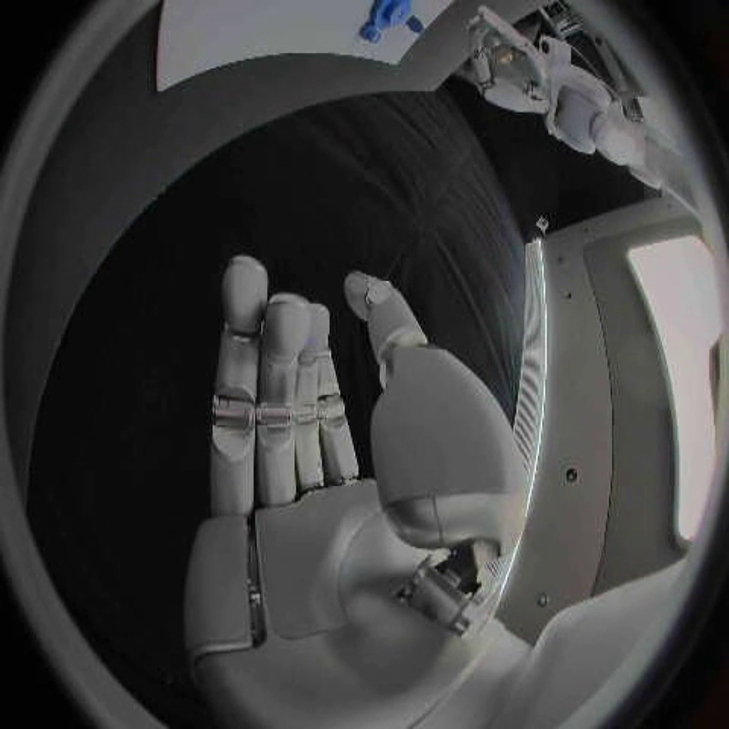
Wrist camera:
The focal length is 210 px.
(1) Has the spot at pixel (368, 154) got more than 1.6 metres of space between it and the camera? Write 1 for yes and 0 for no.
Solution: 0
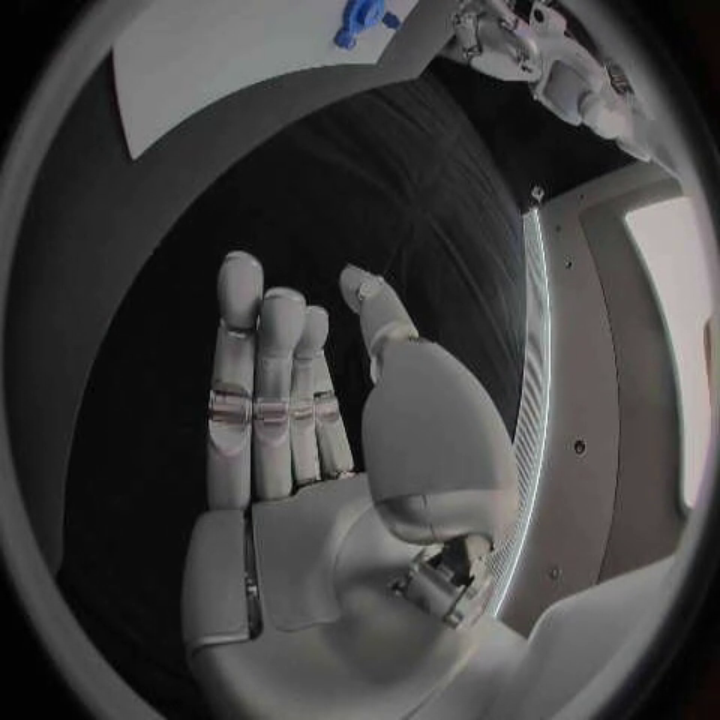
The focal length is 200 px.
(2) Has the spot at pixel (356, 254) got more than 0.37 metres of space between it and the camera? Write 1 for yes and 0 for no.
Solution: 1
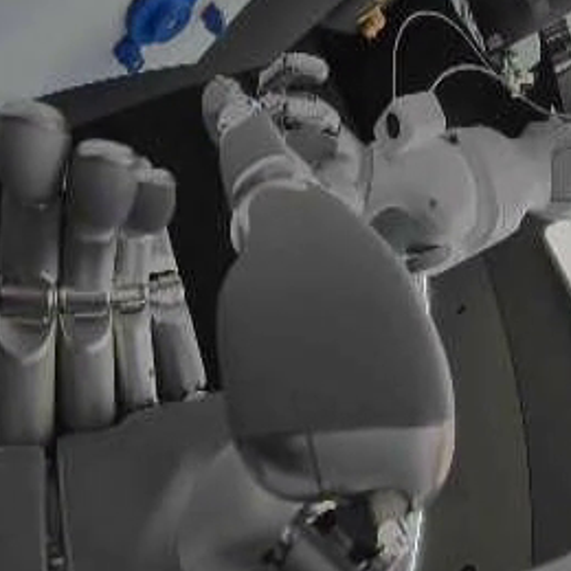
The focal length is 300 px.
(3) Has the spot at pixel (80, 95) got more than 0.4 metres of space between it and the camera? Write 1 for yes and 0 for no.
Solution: 0
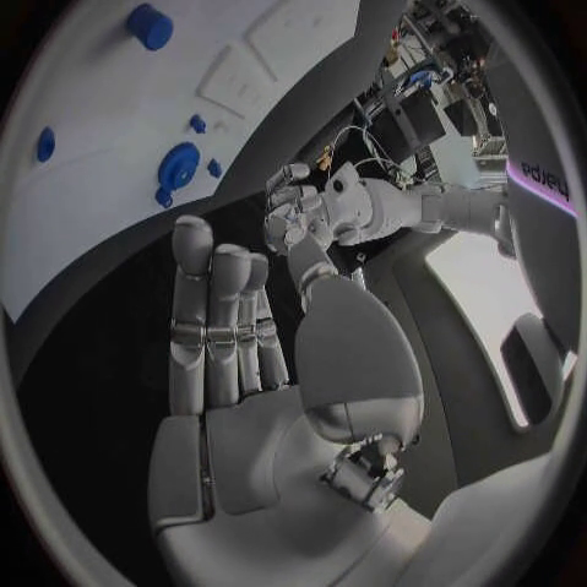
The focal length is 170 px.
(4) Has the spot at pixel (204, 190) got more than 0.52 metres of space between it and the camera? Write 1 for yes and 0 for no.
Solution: 0
